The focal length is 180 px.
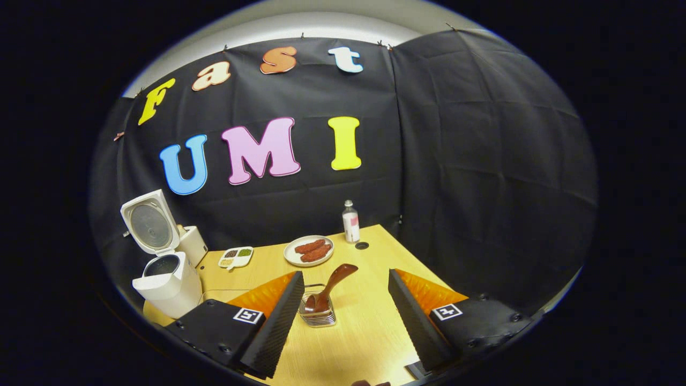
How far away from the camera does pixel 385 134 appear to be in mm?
854

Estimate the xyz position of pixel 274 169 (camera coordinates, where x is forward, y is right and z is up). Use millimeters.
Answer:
(737, -322, 142)

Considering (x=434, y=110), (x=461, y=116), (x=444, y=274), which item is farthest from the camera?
(x=444, y=274)

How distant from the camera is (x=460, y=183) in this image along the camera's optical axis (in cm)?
64.3

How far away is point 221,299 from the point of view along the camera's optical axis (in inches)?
13.34

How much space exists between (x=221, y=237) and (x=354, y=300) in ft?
2.525

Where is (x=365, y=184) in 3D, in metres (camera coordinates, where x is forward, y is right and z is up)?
(0.890, 0.111, 0.072)

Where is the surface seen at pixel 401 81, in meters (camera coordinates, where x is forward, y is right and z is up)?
(0.746, 0.337, 0.763)

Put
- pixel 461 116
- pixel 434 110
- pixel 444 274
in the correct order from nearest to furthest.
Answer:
pixel 461 116 → pixel 434 110 → pixel 444 274

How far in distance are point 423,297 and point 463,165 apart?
2.449 ft

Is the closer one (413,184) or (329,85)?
(329,85)

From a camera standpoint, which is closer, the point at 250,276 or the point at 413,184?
the point at 250,276

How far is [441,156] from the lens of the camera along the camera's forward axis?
704 millimetres

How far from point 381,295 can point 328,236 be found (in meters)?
0.414

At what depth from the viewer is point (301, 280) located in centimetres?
13.6

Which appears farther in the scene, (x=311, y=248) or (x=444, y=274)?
(x=444, y=274)

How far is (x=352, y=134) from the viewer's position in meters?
0.804

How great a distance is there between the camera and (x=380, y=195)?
3.065ft

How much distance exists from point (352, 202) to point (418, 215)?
0.379m

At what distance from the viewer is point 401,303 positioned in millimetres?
99

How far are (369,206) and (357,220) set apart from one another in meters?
0.303

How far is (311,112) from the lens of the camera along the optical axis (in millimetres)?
720

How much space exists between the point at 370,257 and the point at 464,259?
1.742 feet
